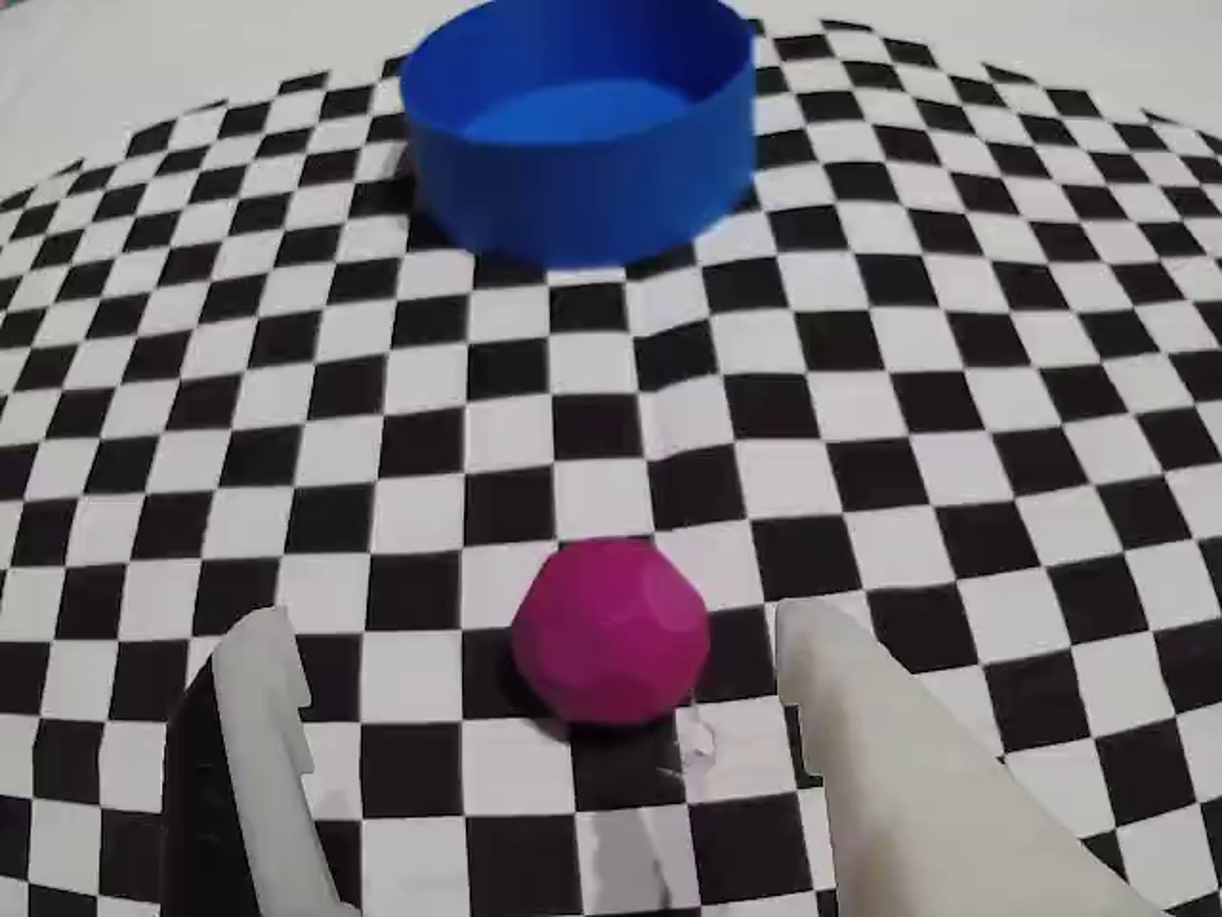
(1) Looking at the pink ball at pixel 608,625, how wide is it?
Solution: ~3.2 cm
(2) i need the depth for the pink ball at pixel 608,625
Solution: ~16.6 cm
